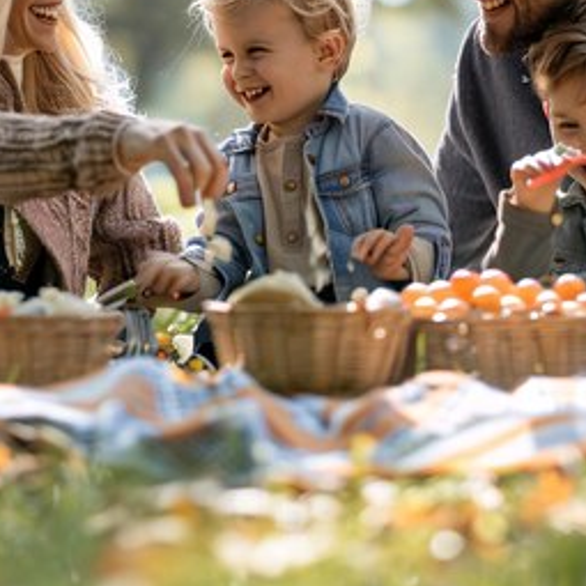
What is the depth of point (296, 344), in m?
3.574
